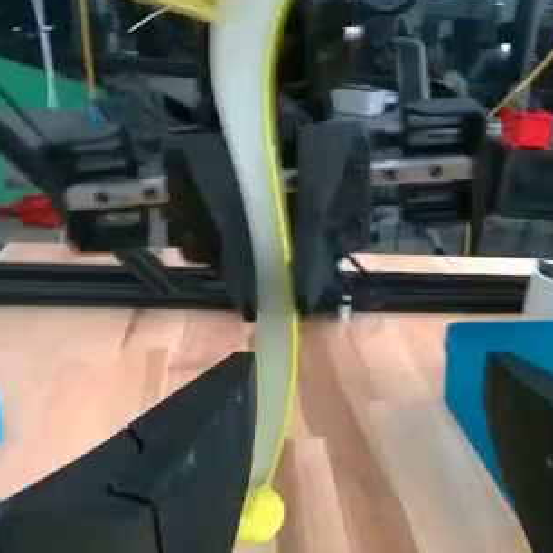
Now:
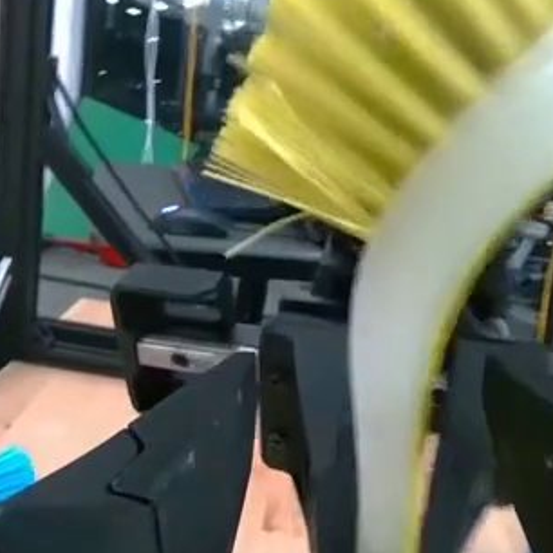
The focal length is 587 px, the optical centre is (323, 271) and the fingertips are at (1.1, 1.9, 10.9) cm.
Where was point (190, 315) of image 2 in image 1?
[103, 166]
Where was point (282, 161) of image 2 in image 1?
out of view
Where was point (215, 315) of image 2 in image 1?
[122, 160]
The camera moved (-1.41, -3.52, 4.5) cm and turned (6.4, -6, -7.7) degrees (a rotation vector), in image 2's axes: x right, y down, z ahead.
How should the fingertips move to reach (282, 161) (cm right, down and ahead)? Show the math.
Same point in image 1: out of view, so can't triangulate
Estimated depth ≈ 9.5 cm
Right of the camera = (x − centre x) × depth / focal length = (282 − 323) × 9.5 / 587 = -0.7 cm
Down from the camera = (y − centre y) × depth / focal length = (161 − 271) × 9.5 / 587 = -1.8 cm
Offset = (right, down, depth) − fingertips = (-0.7, -1.8, 9.5) − (1.1, 1.9, 10.9) = (-1.8, -3.7, -1.4) cm
Between the fingers? no
